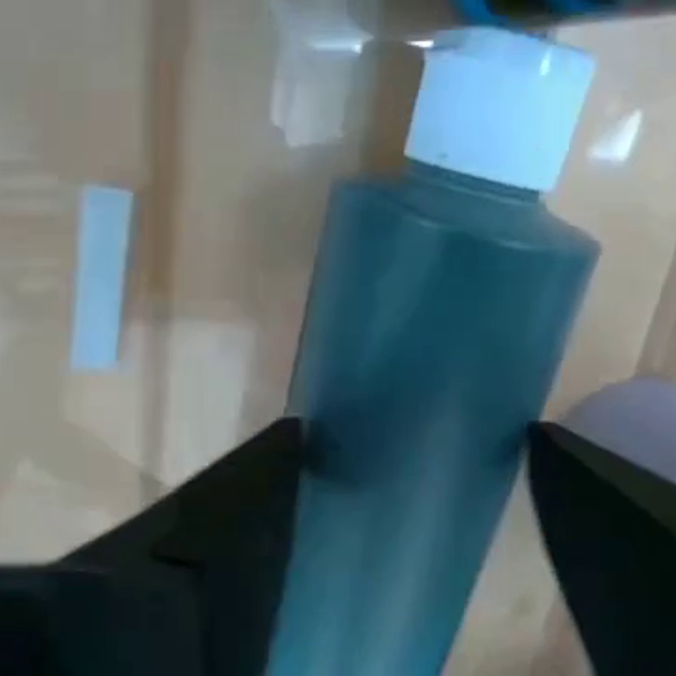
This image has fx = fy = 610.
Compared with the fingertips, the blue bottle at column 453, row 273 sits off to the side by 3 mm right.
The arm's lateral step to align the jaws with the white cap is 11 mm right.
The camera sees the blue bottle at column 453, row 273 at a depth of 86 mm.
